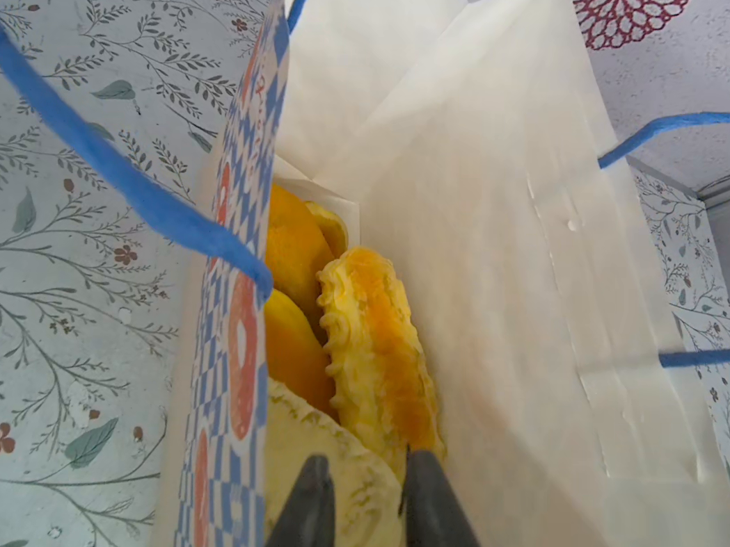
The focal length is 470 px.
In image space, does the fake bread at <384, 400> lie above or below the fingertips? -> Above
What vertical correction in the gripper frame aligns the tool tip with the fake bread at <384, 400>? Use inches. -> Down 4.9 inches
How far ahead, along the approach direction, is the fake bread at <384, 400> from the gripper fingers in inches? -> Roughly 5.3 inches
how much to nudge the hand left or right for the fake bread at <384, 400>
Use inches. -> Right 0.3 inches
